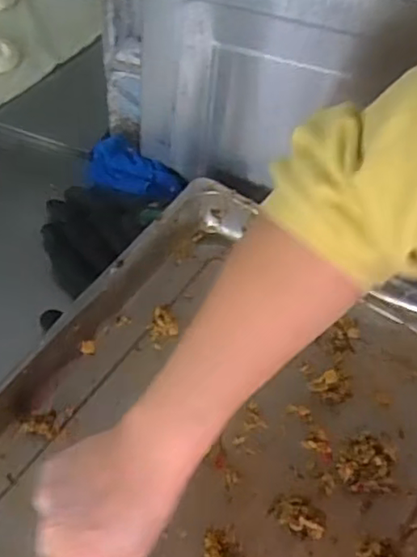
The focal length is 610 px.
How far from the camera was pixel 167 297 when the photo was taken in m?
0.649

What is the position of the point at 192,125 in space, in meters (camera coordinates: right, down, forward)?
(-0.018, -0.167, 0.670)

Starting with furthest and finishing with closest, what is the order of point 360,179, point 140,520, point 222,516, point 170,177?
point 170,177, point 222,516, point 140,520, point 360,179

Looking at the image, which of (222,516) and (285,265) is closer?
(285,265)

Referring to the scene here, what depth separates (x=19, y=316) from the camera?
664 millimetres

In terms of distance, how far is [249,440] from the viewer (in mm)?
546

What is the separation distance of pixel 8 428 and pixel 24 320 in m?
0.173

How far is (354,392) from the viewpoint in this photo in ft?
1.899

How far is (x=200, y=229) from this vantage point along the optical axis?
663 millimetres

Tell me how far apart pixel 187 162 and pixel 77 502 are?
17.47 inches

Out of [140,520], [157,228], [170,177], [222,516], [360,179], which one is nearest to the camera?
[360,179]

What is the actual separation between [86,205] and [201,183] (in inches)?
5.25

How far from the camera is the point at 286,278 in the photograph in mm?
361

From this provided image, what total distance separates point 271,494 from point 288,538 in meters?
0.036

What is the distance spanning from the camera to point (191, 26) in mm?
569

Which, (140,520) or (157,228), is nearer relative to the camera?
(140,520)

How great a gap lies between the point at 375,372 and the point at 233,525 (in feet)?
0.649

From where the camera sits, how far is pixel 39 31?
1.022 meters

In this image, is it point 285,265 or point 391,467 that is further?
point 391,467

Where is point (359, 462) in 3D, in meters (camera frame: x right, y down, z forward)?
(0.126, 0.155, 0.533)

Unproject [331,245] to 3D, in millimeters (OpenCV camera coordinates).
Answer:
(67, -18, 344)

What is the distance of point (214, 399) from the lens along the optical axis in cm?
37.0

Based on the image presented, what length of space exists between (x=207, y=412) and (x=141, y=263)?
0.259m
